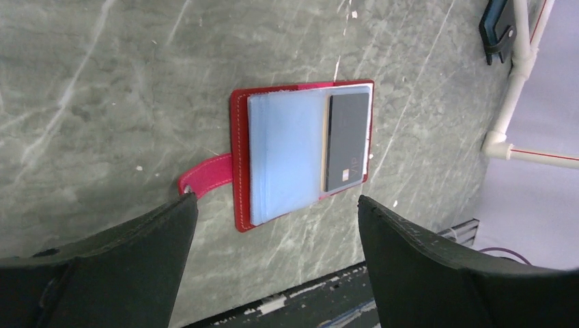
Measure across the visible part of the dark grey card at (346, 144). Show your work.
Physical span ≈ 8.5 cm
Edge pixels: (344, 185), (349, 94)
Apparent span = √((349 − 344)² + (185 − 94)²) = 91 px
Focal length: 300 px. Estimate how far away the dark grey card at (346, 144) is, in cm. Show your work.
Depth = focal length × physical span ÷ apparent span = 300 × 8.5 ÷ 91 = 28.0 cm
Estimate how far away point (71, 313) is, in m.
0.064
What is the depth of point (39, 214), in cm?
13.9
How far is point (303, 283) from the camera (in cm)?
29.9
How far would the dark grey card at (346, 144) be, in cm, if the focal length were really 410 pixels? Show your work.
Depth = focal length × physical span ÷ apparent span = 410 × 8.5 ÷ 91 = 38.3 cm
